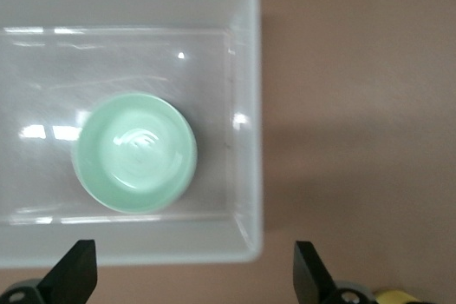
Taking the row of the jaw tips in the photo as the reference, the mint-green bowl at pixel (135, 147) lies above it.
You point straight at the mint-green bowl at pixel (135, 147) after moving 8.0 cm to the left and 2.9 cm up.
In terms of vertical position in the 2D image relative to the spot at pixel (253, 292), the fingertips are further up.
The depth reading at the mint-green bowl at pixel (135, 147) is 37.7 cm.
